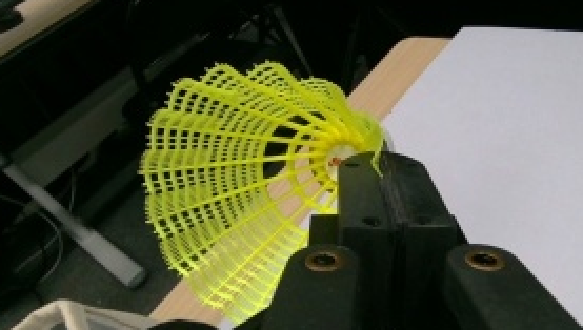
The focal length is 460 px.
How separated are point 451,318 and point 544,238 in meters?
0.327

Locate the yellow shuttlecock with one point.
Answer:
(238, 181)

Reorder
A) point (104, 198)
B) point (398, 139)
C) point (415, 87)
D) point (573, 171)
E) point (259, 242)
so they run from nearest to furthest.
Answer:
point (259, 242), point (573, 171), point (398, 139), point (415, 87), point (104, 198)

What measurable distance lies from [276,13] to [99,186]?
3.490ft

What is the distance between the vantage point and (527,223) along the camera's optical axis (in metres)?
0.362

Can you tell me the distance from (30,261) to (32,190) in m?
0.351

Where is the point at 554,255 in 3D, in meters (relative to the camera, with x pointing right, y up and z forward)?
(0.207, -0.071, 0.333)

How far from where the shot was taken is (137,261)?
60.07 inches

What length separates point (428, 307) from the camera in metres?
0.082

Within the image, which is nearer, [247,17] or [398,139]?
[398,139]

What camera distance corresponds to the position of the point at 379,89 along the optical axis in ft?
2.001

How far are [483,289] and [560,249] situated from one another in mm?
331

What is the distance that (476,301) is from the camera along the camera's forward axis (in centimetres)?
6.2

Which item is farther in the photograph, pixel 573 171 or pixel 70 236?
pixel 70 236

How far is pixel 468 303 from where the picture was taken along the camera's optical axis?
0.063 metres

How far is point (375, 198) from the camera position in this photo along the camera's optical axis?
9.6 cm

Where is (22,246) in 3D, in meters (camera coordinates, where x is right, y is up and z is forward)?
(-0.987, -0.307, 1.799)

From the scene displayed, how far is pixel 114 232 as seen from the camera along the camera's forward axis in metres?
1.683
